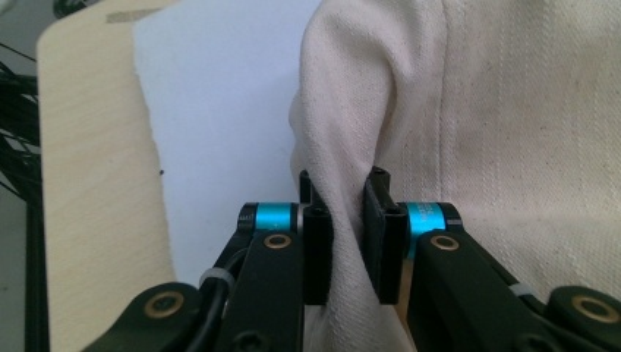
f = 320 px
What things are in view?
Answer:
Gripper, cream fabric, white sheet, wooden surface, dark cables
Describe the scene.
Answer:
A black two-fingered gripper with blue parts is pinching a fold of cream fabric. Behind it are a white sheet and a light wooden surface with a rounded corner. Some dark cables are visible at the left edge.
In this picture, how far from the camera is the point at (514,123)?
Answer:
13.6 cm or so.
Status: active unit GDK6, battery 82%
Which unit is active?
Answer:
GDK6
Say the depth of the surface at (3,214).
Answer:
Roughly 96.8 cm.
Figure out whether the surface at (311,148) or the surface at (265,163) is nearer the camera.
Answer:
The surface at (311,148).
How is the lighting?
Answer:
Soft and slightly dim
